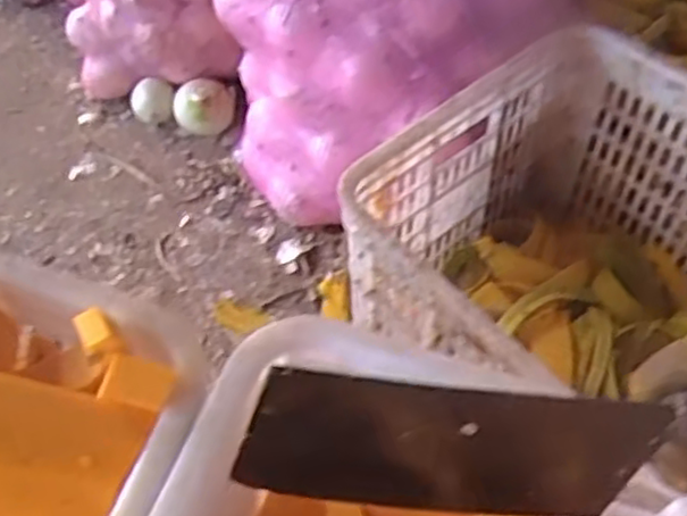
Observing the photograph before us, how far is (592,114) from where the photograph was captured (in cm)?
86.2

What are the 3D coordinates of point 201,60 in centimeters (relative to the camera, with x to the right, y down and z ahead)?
(-19.6, -27.1, 107.4)

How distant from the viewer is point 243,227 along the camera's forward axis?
3.360ft

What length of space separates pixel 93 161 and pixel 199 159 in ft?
0.49

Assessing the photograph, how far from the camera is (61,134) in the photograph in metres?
1.11

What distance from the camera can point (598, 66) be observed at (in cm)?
81.2

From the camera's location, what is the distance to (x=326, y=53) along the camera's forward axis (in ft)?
2.74

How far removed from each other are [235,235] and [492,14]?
0.42 meters

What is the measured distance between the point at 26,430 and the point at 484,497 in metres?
0.20

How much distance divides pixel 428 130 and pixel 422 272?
0.544ft

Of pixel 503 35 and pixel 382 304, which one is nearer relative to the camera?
pixel 382 304

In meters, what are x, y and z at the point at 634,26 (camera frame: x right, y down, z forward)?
(0.341, -0.272, 0.935)

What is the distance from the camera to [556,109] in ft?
2.88

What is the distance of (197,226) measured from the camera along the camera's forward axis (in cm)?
102.5

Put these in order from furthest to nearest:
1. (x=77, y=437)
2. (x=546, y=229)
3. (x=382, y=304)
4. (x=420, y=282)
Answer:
(x=546, y=229) > (x=382, y=304) > (x=420, y=282) > (x=77, y=437)

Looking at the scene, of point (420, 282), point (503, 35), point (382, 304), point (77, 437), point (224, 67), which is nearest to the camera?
point (77, 437)

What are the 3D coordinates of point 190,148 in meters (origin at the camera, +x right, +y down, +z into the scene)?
(-0.217, -0.155, 1.102)

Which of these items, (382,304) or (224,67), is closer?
(382,304)

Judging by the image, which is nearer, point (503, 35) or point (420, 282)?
point (420, 282)

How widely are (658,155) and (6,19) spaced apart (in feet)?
3.33

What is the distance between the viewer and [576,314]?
863 millimetres

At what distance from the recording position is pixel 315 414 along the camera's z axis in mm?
284

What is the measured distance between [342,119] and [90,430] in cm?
60.2
